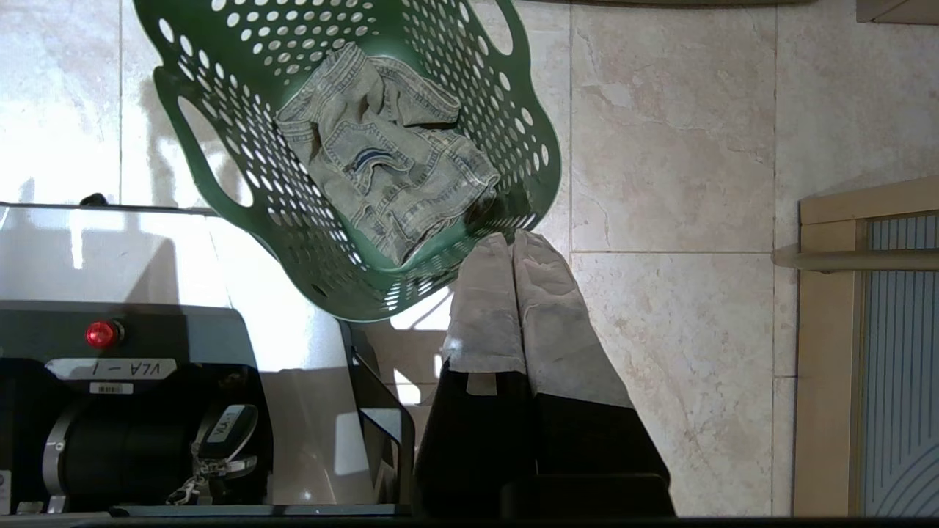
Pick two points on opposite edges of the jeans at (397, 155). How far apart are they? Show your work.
Physical size ≈ 31.0 cm
Edge pixels: (322, 63), (451, 222)
Apparent size = √((451 − 322)² + (222 − 63)²) = 205 px
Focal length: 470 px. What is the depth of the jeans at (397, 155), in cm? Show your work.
Distance from the camera = focal length × physical size / apparent size = 470 × 31.0 / 205 = 71.1 cm
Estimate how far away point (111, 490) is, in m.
0.52
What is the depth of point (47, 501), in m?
0.52
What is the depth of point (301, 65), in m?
0.68
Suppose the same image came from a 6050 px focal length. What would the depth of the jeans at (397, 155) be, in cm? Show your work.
Distance from the camera = focal length × physical size / apparent size = 6050 × 31.0 / 205 = 914.9 cm
